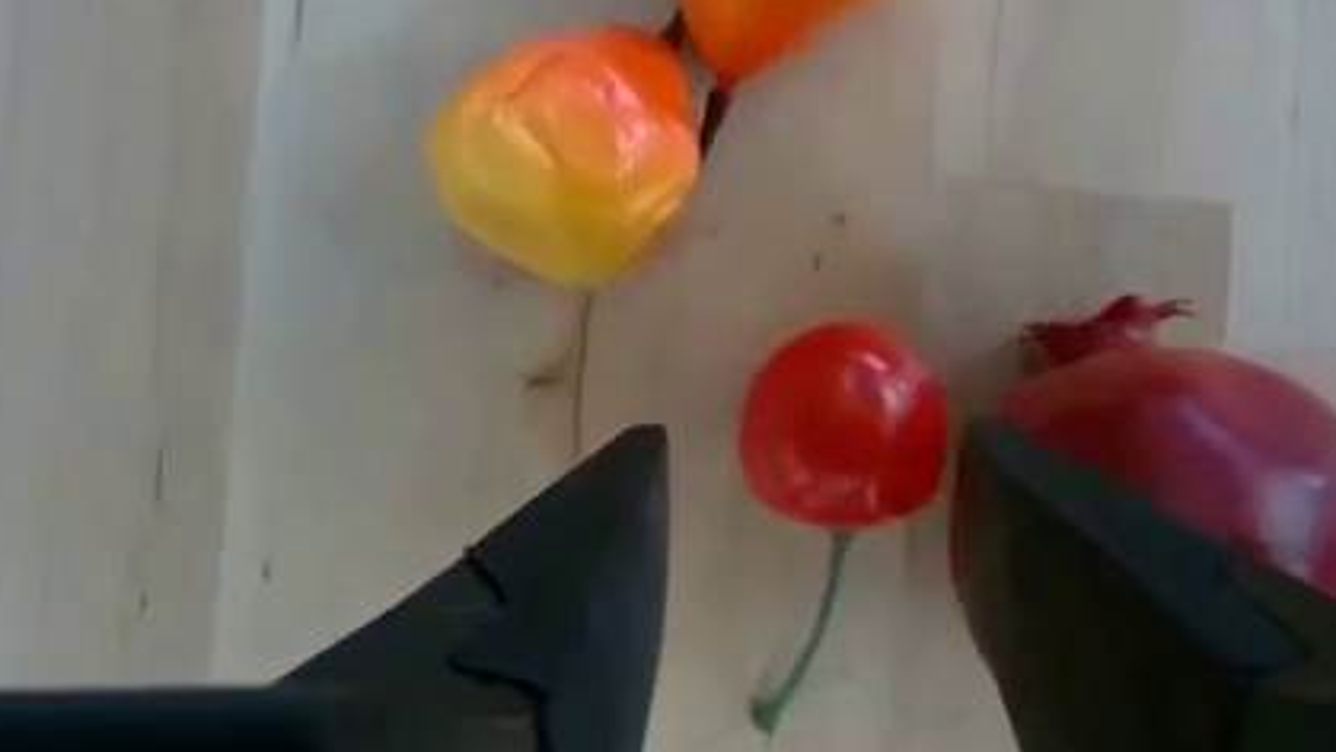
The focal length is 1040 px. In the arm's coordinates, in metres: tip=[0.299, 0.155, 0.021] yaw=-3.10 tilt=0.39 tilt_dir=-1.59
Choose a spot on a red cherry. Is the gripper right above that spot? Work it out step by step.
Red cherry: at (843, 425)
Spot straight below the gripper: (827, 470)
Gap right in the picture: about 0.001 m
Gap up in the picture: about 0.005 m
Picture right, in the arm's axes = (cos(yaw), sin(yaw)) = (cos(-3.10), sin(-3.10)) = (-0.999, -0.042)
Picture up, in the arm's axes = (-sin(yaw), cos(yaw)) = (0.042, -0.999)
Move = gap right * picture right + gap up * picture up = 0.001 * (-0.999, -0.042) + 0.005 * (0.042, -0.999) = (-0.001, -0.005) m
New position = tip + move = (0.299, 0.155) + (-0.001, -0.005) = (0.298, 0.150) m
Distance to move = sqrt((-0.001)^2 + (-0.005)^2) = 0.005 m
Lined up (within 0.02 m)? 0.005 < 0.02, so yes
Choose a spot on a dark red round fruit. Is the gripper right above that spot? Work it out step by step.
Dark red round fruit: at (1197, 466)
Spot straight below the gripper: (827, 470)
Gap right in the picture: about 0.035 m
Gap up in the picture: about 0.003 m
Picture right, in the arm's axes = (cos(yaw), sin(yaw)) = (cos(-3.10), sin(-3.10)) = (-0.999, -0.042)
Picture up, in the arm's axes = (-sin(yaw), cos(yaw)) = (0.042, -0.999)
Move = gap right * picture right + gap up * picture up = 0.035 * (-0.999, -0.042) + 0.003 * (0.042, -0.999) = (-0.035, -0.004) m
New position = tip + move = (0.299, 0.155) + (-0.035, -0.004) = (0.264, 0.151) m
Distance to move = sqrt((-0.035)^2 + (-0.004)^2) = 0.035 m
Lined up (within 0.02 m)? 0.035 >= 0.02, so no
